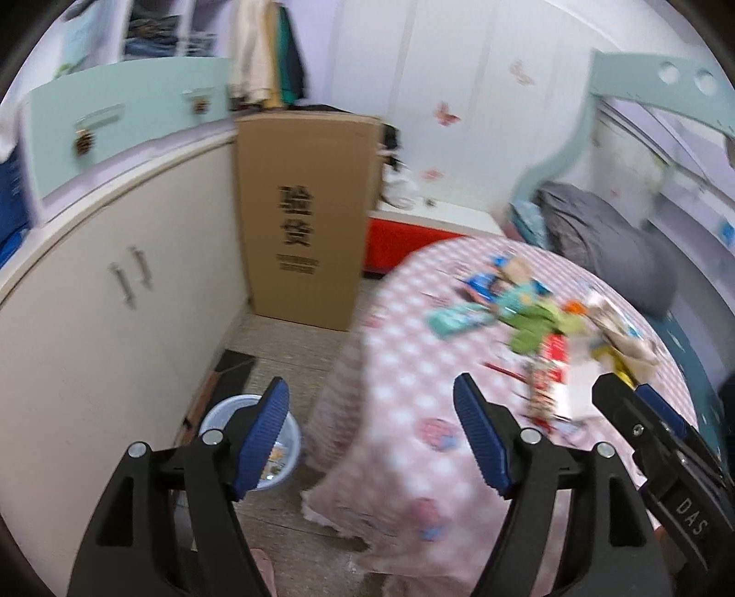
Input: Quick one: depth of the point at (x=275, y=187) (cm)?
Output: 79.4
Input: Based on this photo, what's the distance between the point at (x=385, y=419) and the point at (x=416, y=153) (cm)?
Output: 143.7
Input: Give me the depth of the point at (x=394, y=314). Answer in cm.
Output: 27.4
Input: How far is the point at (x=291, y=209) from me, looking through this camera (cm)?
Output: 84.6
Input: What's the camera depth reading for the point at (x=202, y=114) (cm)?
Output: 60.2
